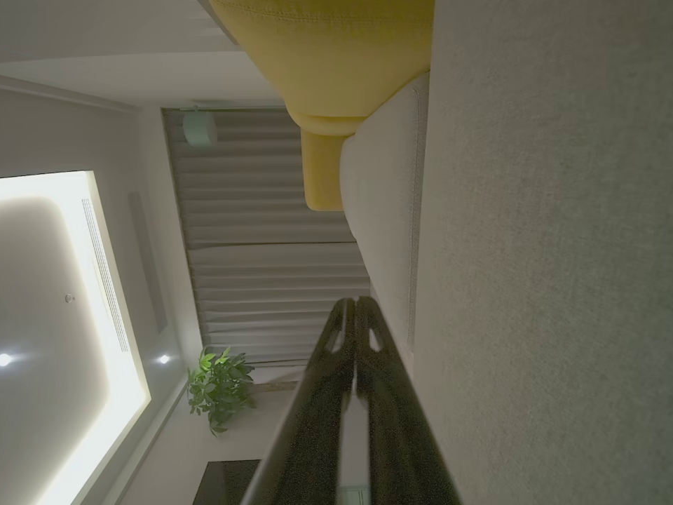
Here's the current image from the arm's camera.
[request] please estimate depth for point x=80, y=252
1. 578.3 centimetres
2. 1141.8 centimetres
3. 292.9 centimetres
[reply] 3
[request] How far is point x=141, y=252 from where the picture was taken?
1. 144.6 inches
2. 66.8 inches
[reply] 1
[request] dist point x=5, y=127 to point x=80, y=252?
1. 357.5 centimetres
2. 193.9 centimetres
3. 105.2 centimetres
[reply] 3
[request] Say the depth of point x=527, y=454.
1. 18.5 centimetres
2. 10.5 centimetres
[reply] 1
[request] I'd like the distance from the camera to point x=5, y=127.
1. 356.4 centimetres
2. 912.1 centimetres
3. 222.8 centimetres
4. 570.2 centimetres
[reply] 3
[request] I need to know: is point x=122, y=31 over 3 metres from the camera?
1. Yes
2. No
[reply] 2
